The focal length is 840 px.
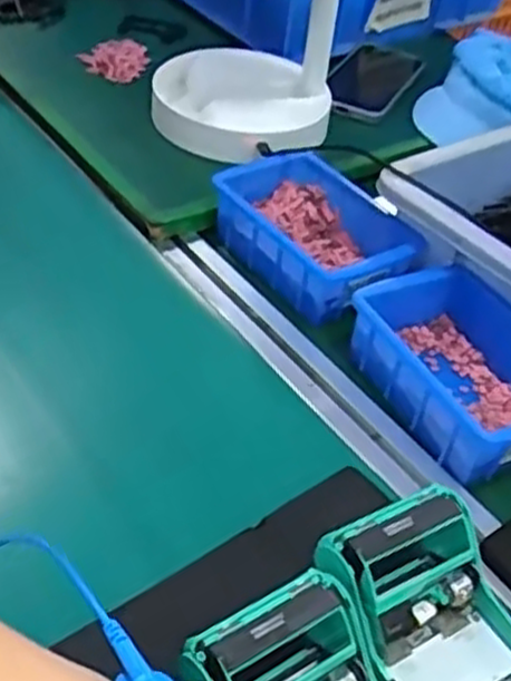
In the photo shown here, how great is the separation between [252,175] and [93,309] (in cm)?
19.1

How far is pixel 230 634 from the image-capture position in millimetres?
341

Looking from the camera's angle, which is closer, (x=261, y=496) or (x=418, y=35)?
(x=261, y=496)

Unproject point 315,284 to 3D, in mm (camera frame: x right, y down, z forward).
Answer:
(41, -38, 587)

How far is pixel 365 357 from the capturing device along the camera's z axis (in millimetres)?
560

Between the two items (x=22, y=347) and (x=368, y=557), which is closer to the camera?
(x=368, y=557)

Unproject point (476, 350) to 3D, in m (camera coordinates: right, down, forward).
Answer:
(0.152, 0.007, 0.587)

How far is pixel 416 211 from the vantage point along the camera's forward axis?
59.1 centimetres

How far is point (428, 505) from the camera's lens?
1.315ft

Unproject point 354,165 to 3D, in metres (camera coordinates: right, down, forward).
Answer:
(0.084, -0.149, 0.731)

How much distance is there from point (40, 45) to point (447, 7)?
0.412 m

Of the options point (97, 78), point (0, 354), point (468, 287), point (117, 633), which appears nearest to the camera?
point (117, 633)

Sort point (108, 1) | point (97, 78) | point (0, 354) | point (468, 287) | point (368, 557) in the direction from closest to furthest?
point (368, 557), point (468, 287), point (0, 354), point (97, 78), point (108, 1)

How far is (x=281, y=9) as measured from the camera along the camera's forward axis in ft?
2.567

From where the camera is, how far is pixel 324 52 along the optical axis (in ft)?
2.359

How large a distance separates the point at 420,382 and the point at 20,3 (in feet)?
1.965

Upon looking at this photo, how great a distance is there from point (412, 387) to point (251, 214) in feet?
0.582

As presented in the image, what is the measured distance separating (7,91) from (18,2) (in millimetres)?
132

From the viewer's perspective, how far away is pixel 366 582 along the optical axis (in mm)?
376

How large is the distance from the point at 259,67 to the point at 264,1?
9.3cm

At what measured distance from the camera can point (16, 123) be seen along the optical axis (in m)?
0.767

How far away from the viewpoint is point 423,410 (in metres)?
0.519

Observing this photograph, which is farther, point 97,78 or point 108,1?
point 108,1
